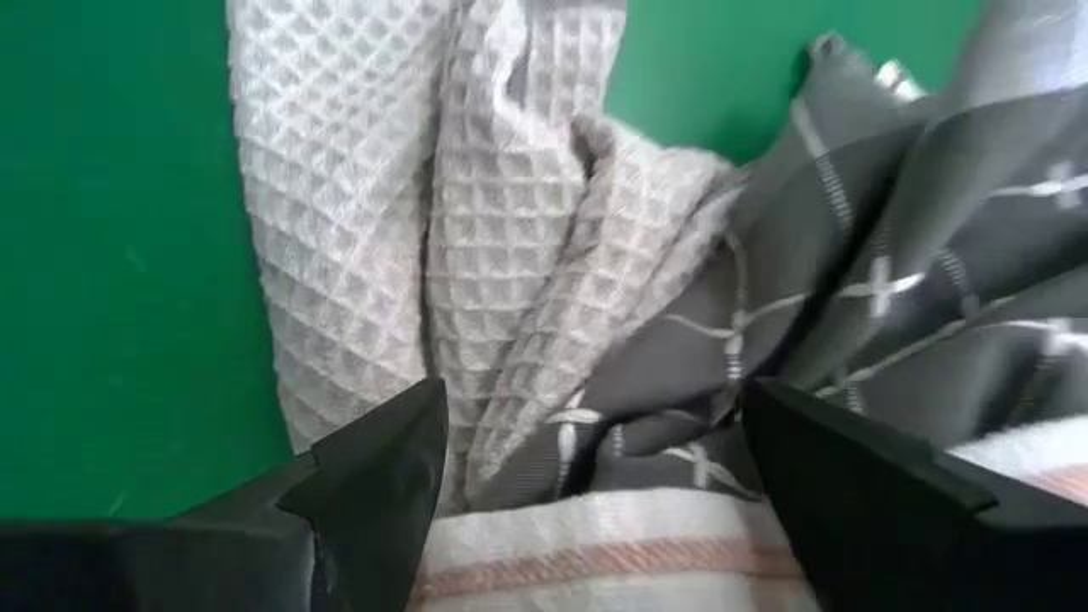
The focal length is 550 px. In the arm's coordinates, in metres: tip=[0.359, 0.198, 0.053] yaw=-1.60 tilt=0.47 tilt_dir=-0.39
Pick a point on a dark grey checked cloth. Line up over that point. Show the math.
Dark grey checked cloth: pixel (884, 306)
Spot straight below the gripper: (598, 398)
Offset right in the picture ≈ 0.051 m
Offset up in the picture ≈ 0.019 m
Picture right, in the arm's axes = (cos(yaw), sin(yaw)) = (cos(-1.60), sin(-1.60)) = (-0.029, -1.000)
Picture up, in the arm's axes = (-sin(yaw), cos(yaw)) = (1.000, -0.029)
Move = offset right × picture right + offset up × picture up = 0.051 × (-0.029, -1.000) + 0.019 × (1.000, -0.029) = (0.018, -0.052) m
New position = tip + move = (0.359, 0.198) + (0.018, -0.052) = (0.377, 0.146) m
Distance to move = √(0.018² + (-0.052)²) = 0.055 m
Lined up before moving (within 0.02 m)? 0.055 ≥ 0.02, so no
